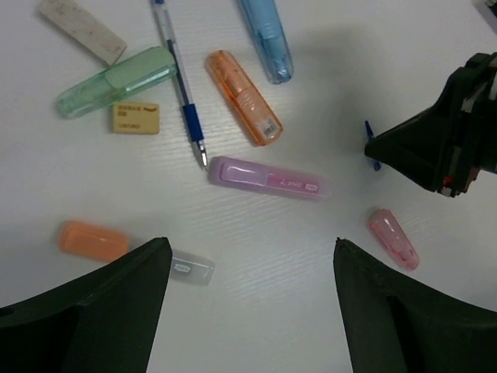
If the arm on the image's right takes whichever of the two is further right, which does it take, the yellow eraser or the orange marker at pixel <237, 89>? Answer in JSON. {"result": "the orange marker"}
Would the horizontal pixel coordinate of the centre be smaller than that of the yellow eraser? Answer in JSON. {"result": "no"}
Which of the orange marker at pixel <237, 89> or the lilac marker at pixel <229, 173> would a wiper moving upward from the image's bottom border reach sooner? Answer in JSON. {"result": "the lilac marker"}
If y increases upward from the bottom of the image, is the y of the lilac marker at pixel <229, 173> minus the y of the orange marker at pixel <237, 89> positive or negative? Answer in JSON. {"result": "negative"}
